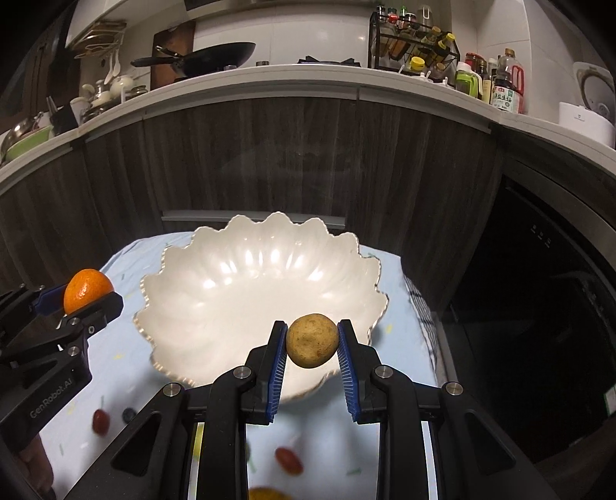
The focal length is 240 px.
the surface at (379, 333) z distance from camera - 27.0 centimetres
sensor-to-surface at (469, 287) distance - 60.8 centimetres
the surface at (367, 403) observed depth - 6.2 centimetres
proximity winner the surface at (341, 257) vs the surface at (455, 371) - the surface at (341, 257)
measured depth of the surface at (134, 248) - 39.5 centimetres
